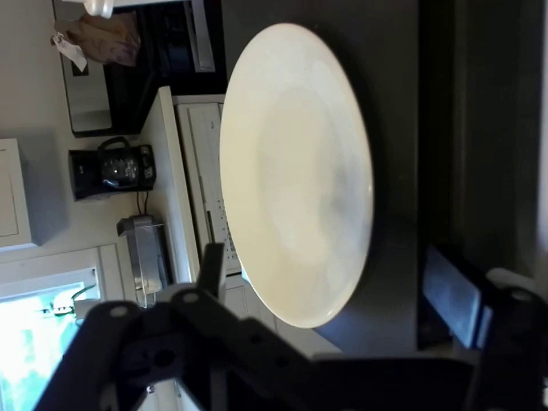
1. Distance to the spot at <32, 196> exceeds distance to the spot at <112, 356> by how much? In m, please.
1.58 meters
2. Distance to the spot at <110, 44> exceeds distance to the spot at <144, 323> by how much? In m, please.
1.41 meters
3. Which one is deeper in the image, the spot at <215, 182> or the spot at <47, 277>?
The spot at <47, 277>
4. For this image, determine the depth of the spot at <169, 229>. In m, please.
1.56 meters
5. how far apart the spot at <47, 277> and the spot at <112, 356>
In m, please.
1.84 meters
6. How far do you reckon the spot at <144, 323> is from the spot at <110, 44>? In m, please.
1.64 meters
